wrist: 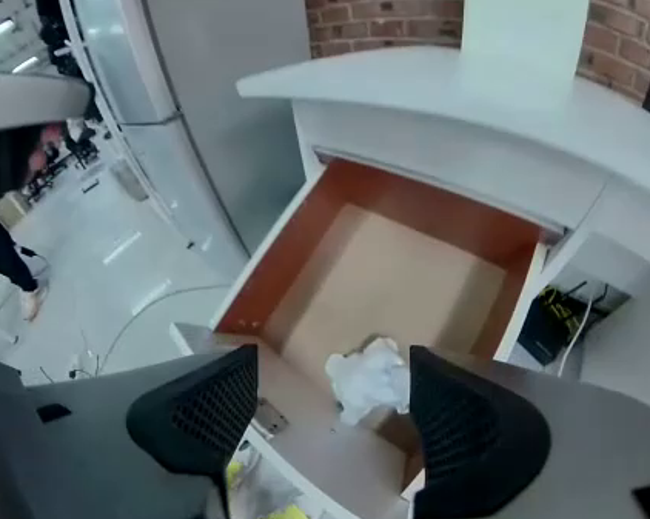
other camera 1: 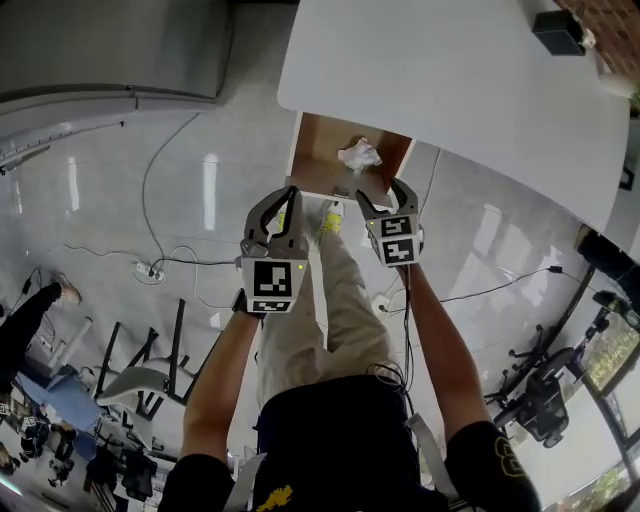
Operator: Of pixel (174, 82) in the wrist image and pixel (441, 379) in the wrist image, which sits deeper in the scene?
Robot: pixel (174, 82) in the wrist image
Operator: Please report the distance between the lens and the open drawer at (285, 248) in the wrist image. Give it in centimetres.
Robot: 31.2
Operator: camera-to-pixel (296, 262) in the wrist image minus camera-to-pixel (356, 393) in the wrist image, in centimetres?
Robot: 9.4
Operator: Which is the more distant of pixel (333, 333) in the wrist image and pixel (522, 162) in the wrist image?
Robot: pixel (333, 333) in the wrist image
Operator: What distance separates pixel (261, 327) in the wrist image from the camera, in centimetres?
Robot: 34.6
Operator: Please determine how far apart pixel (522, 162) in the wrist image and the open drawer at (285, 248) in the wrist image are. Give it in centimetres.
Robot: 27.7
